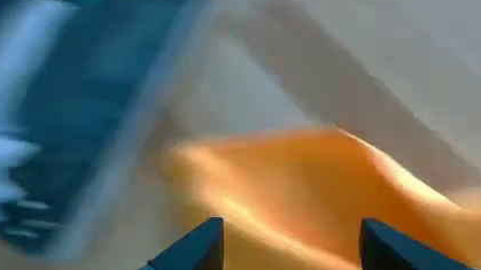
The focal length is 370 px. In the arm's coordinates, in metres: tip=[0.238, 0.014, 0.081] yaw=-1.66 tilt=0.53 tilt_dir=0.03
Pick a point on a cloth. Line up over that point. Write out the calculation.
Cloth: at (292, 186)
Going straight down, the gripper lands at: (297, 232)
Offset right in the image ~ -0.002 m
Offset up in the image ~ 0.025 m
Image right, in the arm's axes = (cos(yaw), sin(yaw)) = (cos(-1.66), sin(-1.66)) = (-0.089, -0.996)
Image up, in the arm's axes = (-sin(yaw), cos(yaw)) = (0.996, -0.089)
Move = offset right * image right + offset up * image up = -0.002 * (-0.089, -0.996) + 0.025 * (0.996, -0.089) = (0.025, 0.000) m
Goal = tip + move = (0.238, 0.014) + (0.025, 0.000) = (0.263, 0.014) m
Distance to move = sqrt(0.025**2 + 0.000**2) = 0.025 m
Lined up before the move (within 0.02 m)? 0.025 >= 0.02, so no
